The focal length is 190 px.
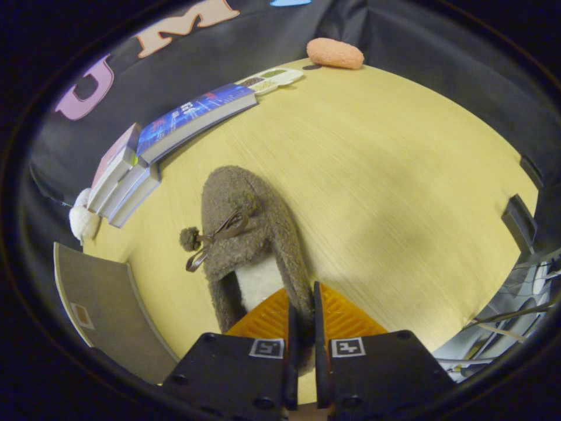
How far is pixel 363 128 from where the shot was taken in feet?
0.857

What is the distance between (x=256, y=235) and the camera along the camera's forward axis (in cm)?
16.0

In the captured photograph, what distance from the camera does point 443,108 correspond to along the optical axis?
246mm

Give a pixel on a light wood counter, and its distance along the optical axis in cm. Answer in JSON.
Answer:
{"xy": [397, 187], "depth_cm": 20.7}

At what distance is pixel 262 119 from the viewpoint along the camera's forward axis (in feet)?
1.084

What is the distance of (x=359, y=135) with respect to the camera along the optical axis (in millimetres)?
256

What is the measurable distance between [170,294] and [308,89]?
20.64 inches

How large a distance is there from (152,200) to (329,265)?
0.354 metres

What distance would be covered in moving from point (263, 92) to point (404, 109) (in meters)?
0.320

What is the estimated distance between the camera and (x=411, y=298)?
0.484ft

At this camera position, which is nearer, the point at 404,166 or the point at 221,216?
the point at 221,216

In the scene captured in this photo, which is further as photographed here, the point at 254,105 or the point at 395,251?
the point at 254,105

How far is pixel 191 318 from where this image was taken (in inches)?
8.35

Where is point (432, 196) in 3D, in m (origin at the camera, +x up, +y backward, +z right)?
(0.023, -0.188, 0.190)

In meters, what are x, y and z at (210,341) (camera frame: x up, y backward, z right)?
(-0.069, -0.065, -0.036)

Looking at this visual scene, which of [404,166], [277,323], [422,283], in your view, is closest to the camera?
[277,323]

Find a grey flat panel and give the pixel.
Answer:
(104, 304)

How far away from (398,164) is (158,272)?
1.359 feet

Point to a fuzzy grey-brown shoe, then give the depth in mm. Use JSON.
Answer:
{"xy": [253, 225], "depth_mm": 166}

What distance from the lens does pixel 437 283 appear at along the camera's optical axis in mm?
143
